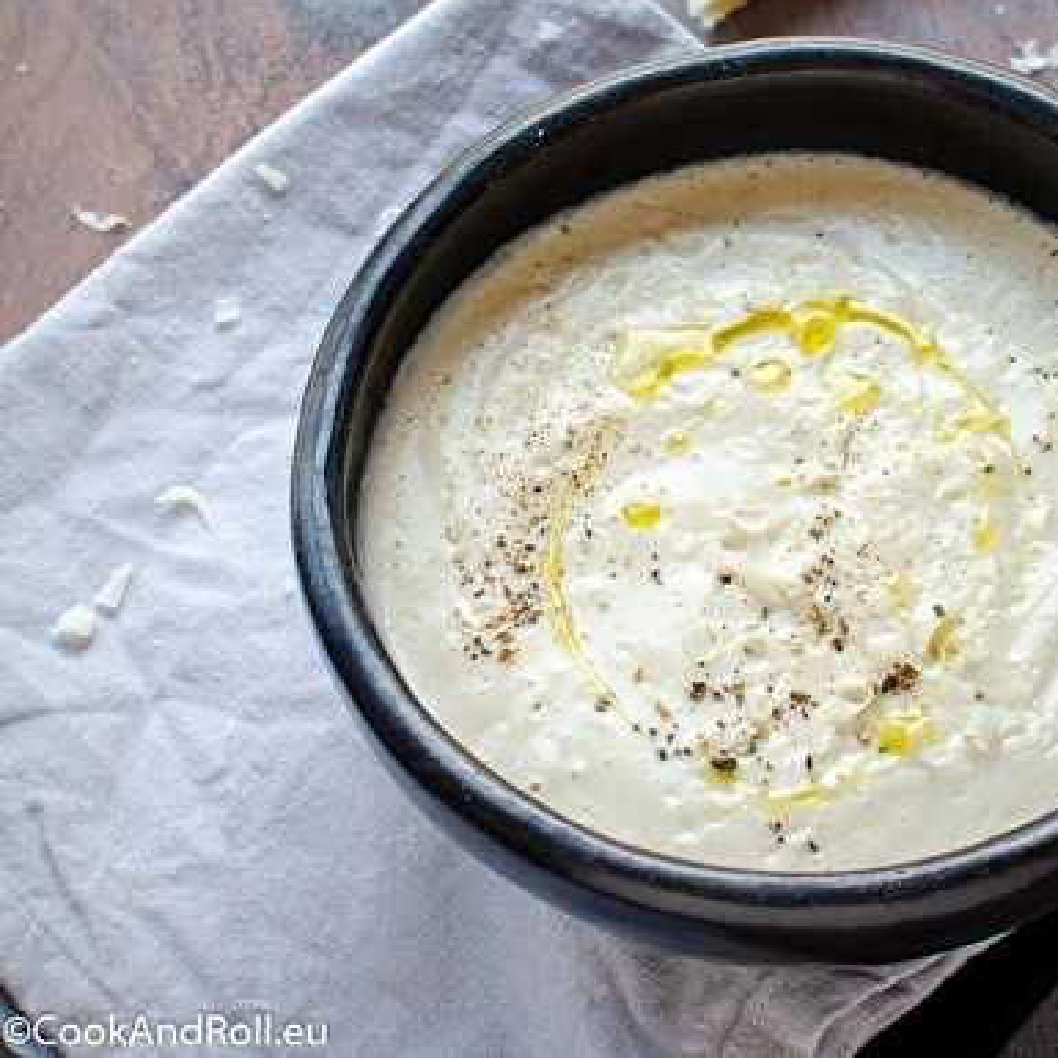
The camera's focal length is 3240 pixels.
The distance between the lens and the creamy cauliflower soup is 19.6 inches.
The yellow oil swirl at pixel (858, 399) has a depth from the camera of 20.0 inches.
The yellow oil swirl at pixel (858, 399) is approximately 2.7 inches in width.
